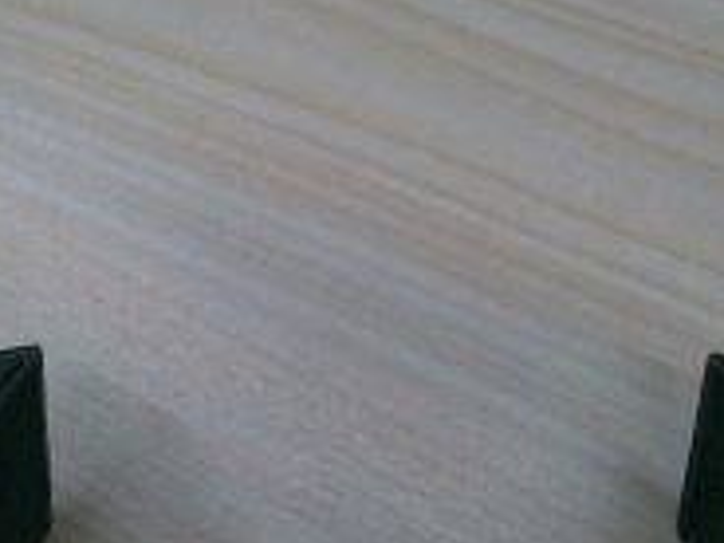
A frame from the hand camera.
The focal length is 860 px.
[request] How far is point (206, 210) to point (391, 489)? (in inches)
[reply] 1.9 in
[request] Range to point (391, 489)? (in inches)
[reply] 4.1 in
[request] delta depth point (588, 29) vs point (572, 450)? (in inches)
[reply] 1.7 in
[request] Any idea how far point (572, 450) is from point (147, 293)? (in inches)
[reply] 2.4 in
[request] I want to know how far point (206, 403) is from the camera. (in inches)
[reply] 4.2 in
